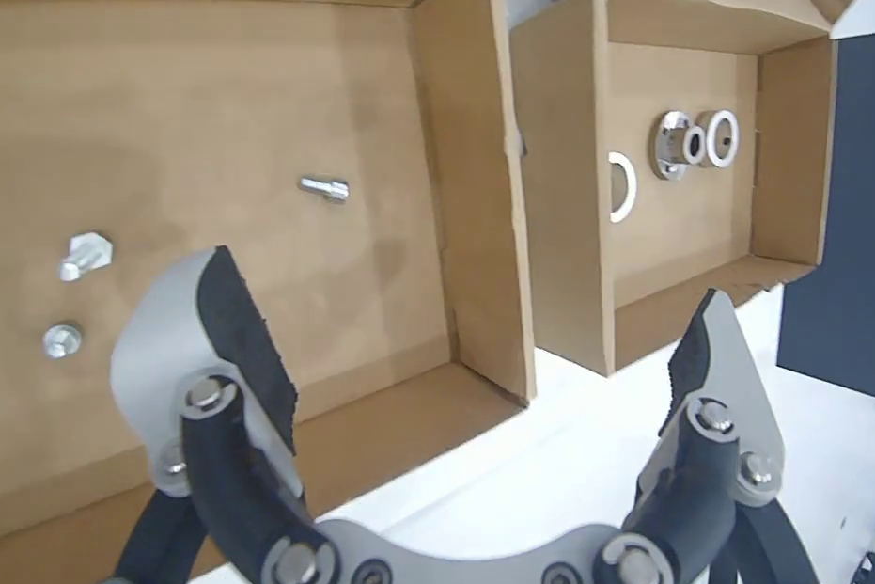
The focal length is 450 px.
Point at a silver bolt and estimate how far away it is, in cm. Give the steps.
Location: (333, 189)
Opposite edges: (300, 187), (349, 192)
Size in pixels = √((349 - 300)² + (192 - 187)²) = 49 px
Physical size ≈ 2.3 cm
Distance = focal length · physical size / size in pixels = 450 · 2.3 / 49 = 21.1 cm
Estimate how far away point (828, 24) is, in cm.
36.8
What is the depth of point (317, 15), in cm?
20.9
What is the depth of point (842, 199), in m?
0.901
